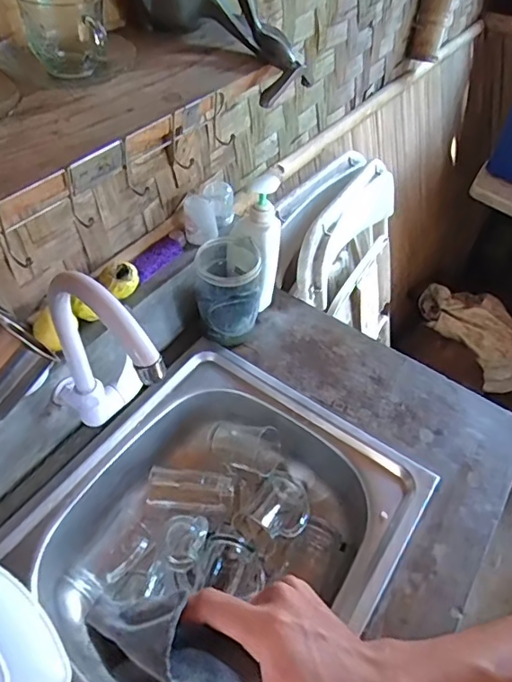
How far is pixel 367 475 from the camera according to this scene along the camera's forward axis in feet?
2.340

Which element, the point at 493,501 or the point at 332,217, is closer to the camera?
the point at 493,501

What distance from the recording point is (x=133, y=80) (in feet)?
1.680

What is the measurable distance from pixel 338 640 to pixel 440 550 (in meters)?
0.353

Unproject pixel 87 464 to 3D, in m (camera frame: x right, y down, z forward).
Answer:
(-0.228, 0.163, 0.722)

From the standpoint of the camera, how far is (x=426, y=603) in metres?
0.619

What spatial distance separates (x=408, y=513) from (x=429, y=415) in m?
0.156

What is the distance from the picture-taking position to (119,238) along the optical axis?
763 mm

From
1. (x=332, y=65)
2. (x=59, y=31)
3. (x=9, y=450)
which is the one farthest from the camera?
(x=332, y=65)

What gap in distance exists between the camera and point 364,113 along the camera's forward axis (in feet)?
3.977

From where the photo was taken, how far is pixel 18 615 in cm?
58.6

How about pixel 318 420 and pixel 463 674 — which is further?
pixel 318 420

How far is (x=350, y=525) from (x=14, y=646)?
418mm

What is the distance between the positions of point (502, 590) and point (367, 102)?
4.294ft

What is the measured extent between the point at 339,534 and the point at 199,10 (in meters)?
0.701

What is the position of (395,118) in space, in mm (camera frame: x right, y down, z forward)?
(392, -627, 1397)

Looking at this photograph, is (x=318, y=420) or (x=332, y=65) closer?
(x=318, y=420)

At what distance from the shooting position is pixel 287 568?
72.1cm

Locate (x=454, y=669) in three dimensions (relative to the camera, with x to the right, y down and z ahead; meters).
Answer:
(0.126, 0.206, 0.355)

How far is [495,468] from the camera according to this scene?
719 millimetres

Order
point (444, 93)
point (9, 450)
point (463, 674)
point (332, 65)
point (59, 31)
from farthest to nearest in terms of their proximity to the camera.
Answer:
point (444, 93)
point (332, 65)
point (9, 450)
point (59, 31)
point (463, 674)

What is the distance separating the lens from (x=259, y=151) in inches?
38.14

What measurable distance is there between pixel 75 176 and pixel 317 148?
78.0 cm
